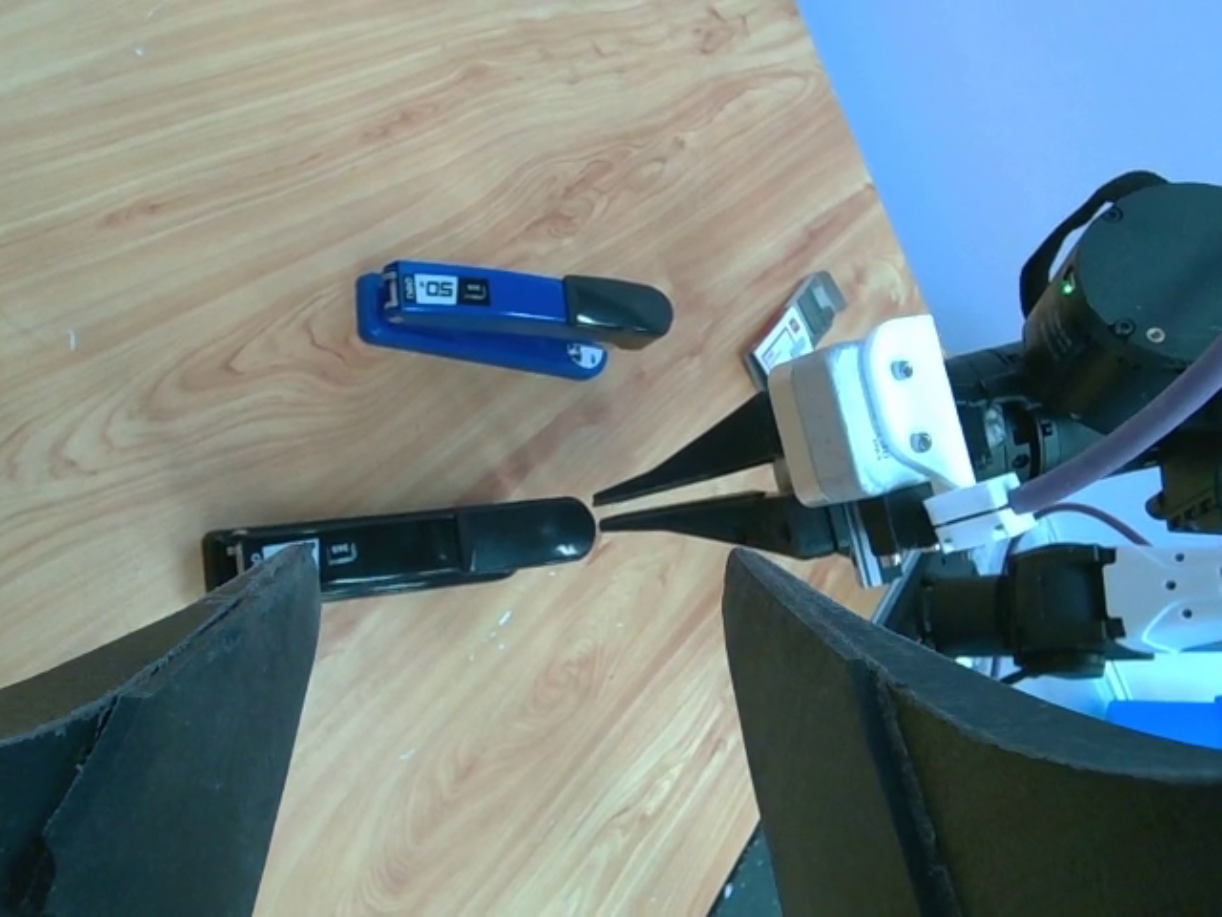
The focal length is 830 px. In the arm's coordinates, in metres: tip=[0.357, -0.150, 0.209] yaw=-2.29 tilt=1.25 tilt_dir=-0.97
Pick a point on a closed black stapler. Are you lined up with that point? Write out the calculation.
Closed black stapler: pixel (400, 545)
Spot straight below the gripper: (192, 628)
Gap right in the picture ≈ 0.060 m
Gap up in the picture ≈ 0.031 m
Picture right, in the arm's axes = (cos(yaw), sin(yaw)) = (cos(-2.29), sin(-2.29)) = (-0.659, -0.752)
Picture up, in the arm's axes = (-sin(yaw), cos(yaw)) = (0.752, -0.659)
Move = gap right × picture right + gap up × picture up = 0.060 × (-0.659, -0.752) + 0.031 × (0.752, -0.659) = (-0.016, -0.066) m
New position = tip + move = (0.357, -0.150) + (-0.016, -0.066) = (0.341, -0.216) m
Length of the move = √((-0.016)² + (-0.066)²) = 0.068 m
Lined up (within 0.02 m)? 0.068 ≥ 0.02, so no
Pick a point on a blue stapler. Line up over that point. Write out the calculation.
Blue stapler: pixel (505, 316)
Spot straight below the gripper: (192, 628)
Gap right in the picture ≈ 0.109 m
Gap up in the picture ≈ 0.142 m
Picture right, in the arm's axes = (cos(yaw), sin(yaw)) = (cos(-2.29), sin(-2.29)) = (-0.659, -0.752)
Picture up, in the arm's axes = (-sin(yaw), cos(yaw)) = (0.752, -0.659)
Move = gap right × picture right + gap up × picture up = 0.109 × (-0.659, -0.752) + 0.142 × (0.752, -0.659) = (0.035, -0.176) m
New position = tip + move = (0.357, -0.150) + (0.035, -0.176) = (0.392, -0.326) m
Length of the move = √(0.035² + (-0.176)²) = 0.179 m
Lined up to begin with (within 0.02 m)? 0.179 ≥ 0.02, so no
